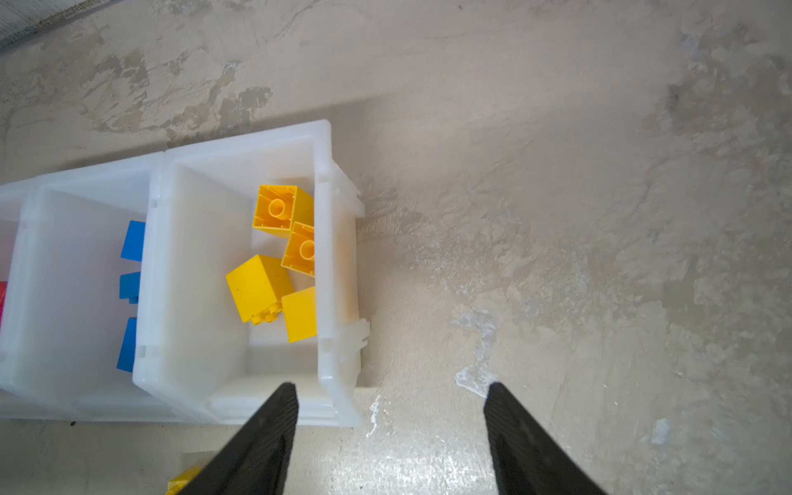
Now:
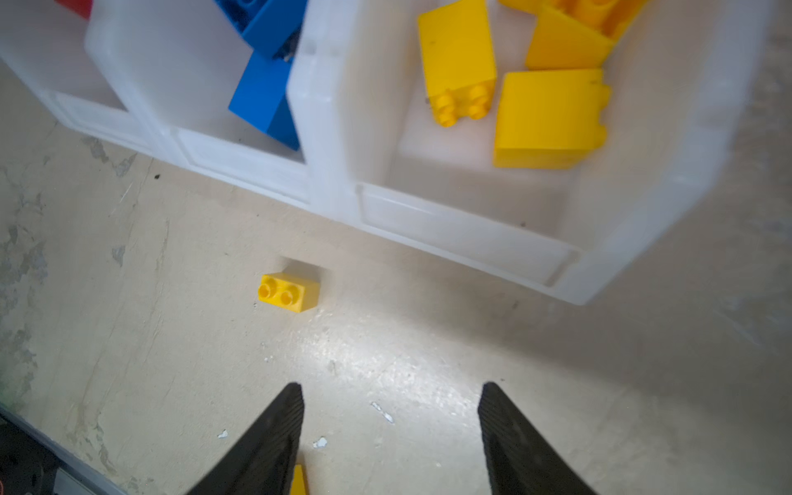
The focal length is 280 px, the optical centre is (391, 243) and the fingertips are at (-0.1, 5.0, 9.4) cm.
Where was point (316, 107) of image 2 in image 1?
[152, 385]
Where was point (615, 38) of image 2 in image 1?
[313, 273]
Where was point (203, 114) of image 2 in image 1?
[95, 380]
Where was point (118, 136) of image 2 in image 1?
[30, 416]
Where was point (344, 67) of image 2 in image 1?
[164, 357]
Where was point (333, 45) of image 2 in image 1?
[154, 348]
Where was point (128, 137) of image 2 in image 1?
[39, 415]
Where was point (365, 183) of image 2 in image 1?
[211, 398]
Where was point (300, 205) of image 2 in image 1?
[182, 421]
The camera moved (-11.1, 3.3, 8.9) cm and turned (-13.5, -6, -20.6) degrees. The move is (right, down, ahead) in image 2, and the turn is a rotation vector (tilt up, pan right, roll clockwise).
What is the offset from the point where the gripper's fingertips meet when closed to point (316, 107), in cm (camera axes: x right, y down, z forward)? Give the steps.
Same point in image 1: (152, 385)
Lens distortion: small
Corrected for the turn = (152, 385) rotated by (13.5, 6, 20.6) degrees = (190, 229)
Disparity in x = 190 - 316 = -126 px
Pixels from centre = 190 - 391 = -201 px
Depth = (focal length * move right - pixels from centre * move ahead) / disparity = (280 * (-11.1) - (-201) * 8.9) / (-126) = (-3108 - (-1788.9)) / (-126) = -1319.1 / (-126) = 10.5 cm
Right of the camera ≈ -2.8 cm
Down from the camera ≈ -4.8 cm
Offset = (right, down, depth) - fingertips = (-2.8, -4.8, 10.5) - (-0.1, 5.0, 9.4) = (-2.7, -9.8, 1.1) cm
Between the fingers? no
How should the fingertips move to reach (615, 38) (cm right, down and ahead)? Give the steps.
Same point in image 1: (313, 273)
Lens distortion: small
Corrected for the turn = (313, 273) rotated by (13.5, 6, 20.6) degrees = (349, 184)
Disparity in x = 349 - 615 = -266 px
Pixels from centre = 349 - 391 = -42 px
Depth = (focal length * move right - pixels from centre * move ahead) / disparity = (280 * (-11.1) - (-42) * 8.9) / (-266) = (-3108 - (-373.8)) / (-266) = -2734.2 / (-266) = 10.3 cm
Right of the camera ≈ 8.3 cm
Down from the camera ≈ -7.1 cm
Offset = (right, down, depth) - fingertips = (8.3, -7.1, 10.3) - (-0.1, 5.0, 9.4) = (8.4, -12.1, 0.9) cm
Between the fingers? no
